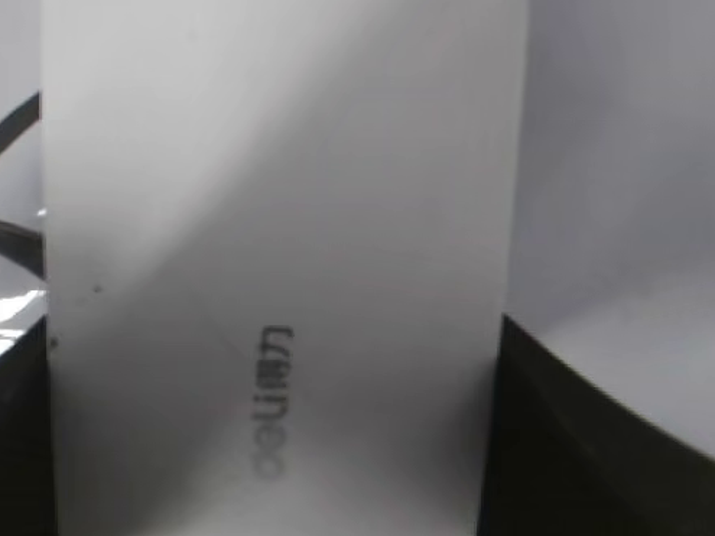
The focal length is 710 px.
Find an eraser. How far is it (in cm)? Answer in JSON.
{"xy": [278, 207], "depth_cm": 8.8}
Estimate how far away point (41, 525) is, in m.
0.09
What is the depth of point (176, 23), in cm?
8.4
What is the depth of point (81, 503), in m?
0.10
